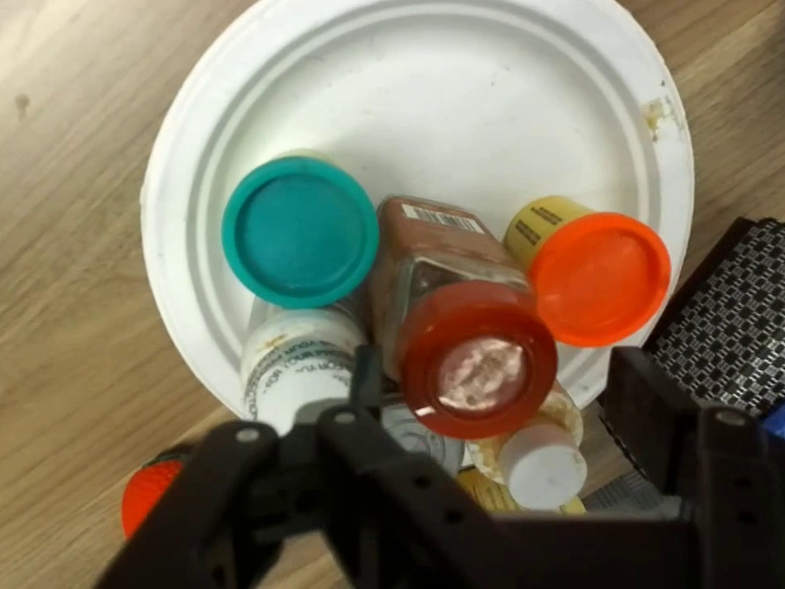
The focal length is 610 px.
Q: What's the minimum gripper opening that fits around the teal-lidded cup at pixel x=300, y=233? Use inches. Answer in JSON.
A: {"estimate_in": 2.0}
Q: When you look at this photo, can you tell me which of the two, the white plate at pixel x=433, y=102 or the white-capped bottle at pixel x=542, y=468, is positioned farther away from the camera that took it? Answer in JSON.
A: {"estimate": "white plate"}
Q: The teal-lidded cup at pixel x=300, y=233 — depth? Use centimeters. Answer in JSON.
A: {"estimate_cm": 20.0}
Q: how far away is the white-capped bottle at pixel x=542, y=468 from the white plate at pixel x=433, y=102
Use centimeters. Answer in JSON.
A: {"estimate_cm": 14.0}
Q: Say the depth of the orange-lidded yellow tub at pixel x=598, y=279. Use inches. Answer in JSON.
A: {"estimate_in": 8.5}
